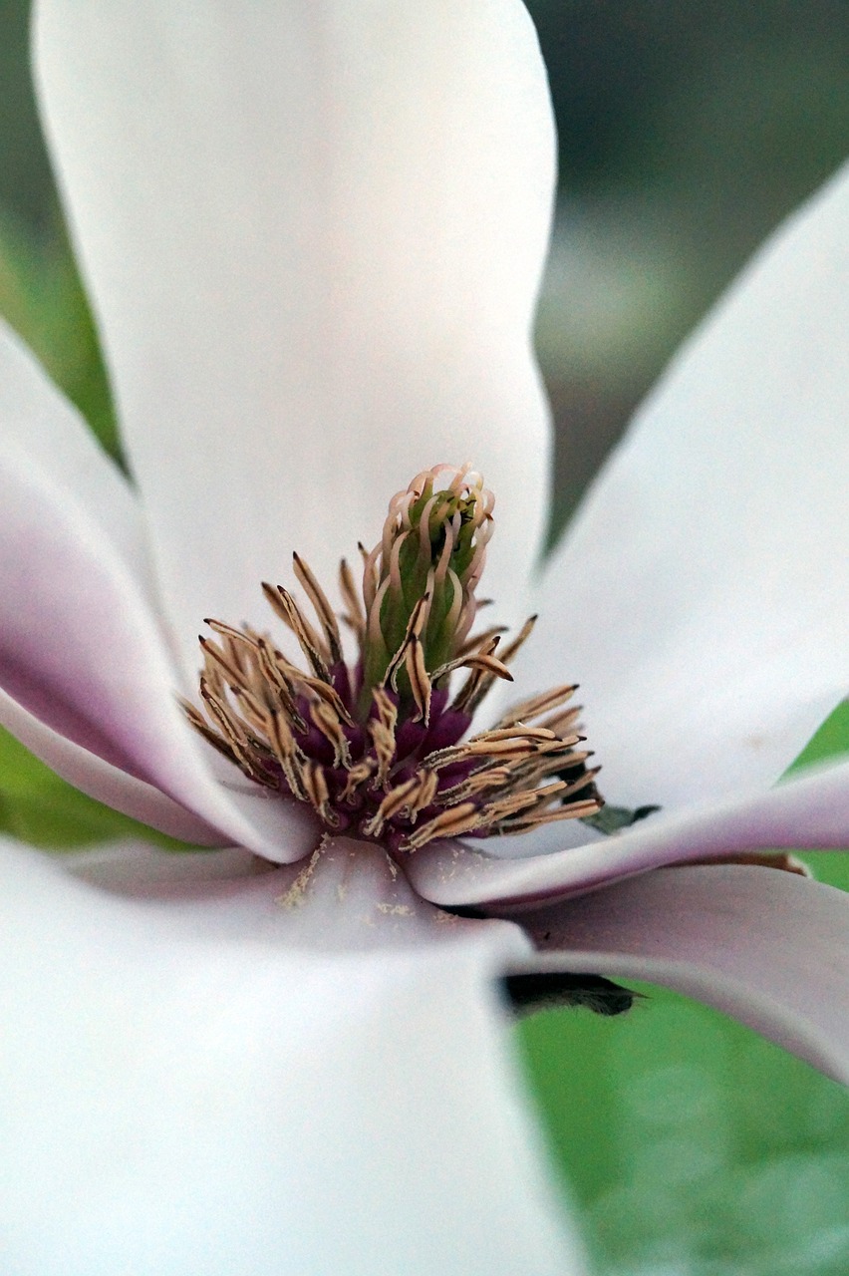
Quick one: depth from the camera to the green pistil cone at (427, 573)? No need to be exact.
about 14 cm
